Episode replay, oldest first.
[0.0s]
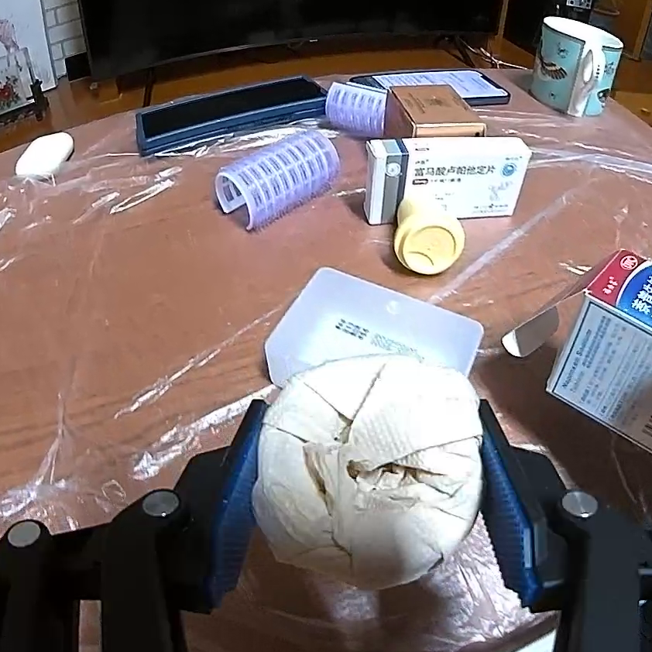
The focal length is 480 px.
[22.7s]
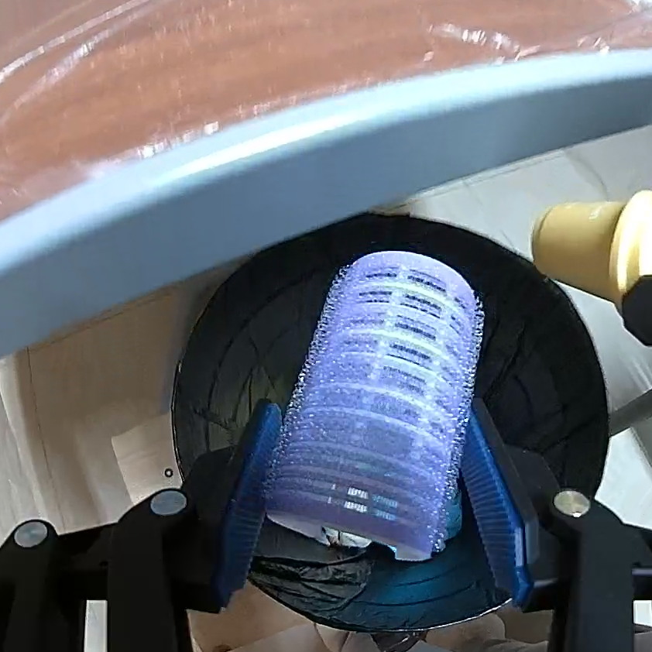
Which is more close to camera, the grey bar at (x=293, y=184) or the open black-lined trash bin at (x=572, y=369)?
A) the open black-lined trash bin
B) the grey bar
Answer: B
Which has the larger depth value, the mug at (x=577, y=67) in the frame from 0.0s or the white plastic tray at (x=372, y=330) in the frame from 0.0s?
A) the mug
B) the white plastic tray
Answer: A
